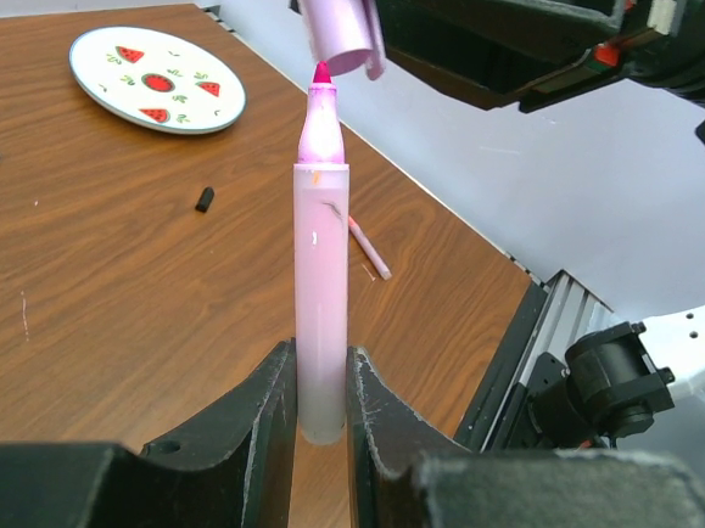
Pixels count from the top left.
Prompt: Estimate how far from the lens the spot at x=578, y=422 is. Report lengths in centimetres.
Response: ~45.6 cm

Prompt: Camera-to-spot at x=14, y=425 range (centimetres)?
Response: ~31.1 cm

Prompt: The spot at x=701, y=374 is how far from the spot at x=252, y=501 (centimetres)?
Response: ~42.8 cm

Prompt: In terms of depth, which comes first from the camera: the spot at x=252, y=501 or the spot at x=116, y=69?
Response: The spot at x=252, y=501

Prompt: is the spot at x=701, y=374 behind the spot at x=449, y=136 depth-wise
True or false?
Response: False

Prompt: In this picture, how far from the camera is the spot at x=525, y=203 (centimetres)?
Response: ~72.1 cm

